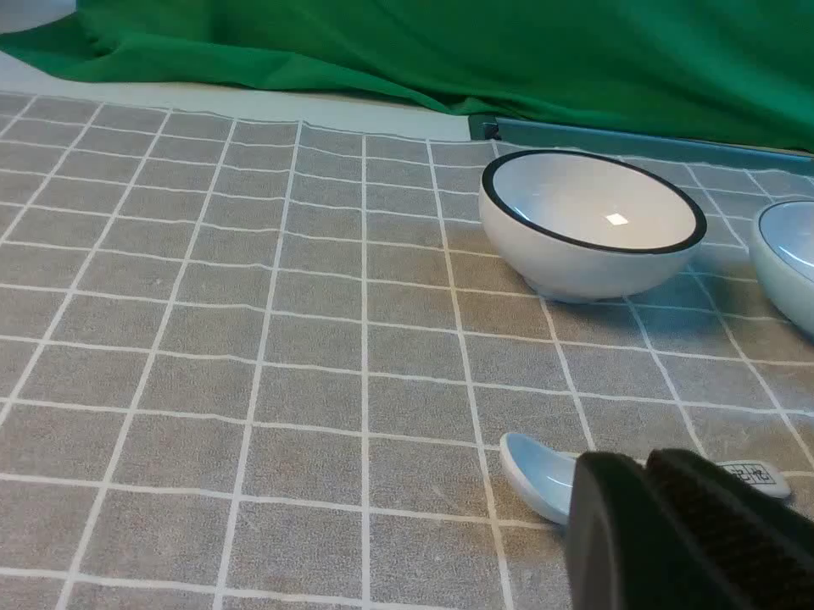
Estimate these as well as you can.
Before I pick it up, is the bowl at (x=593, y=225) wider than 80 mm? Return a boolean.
true
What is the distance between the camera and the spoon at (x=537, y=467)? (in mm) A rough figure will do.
280
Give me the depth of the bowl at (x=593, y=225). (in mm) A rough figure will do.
429
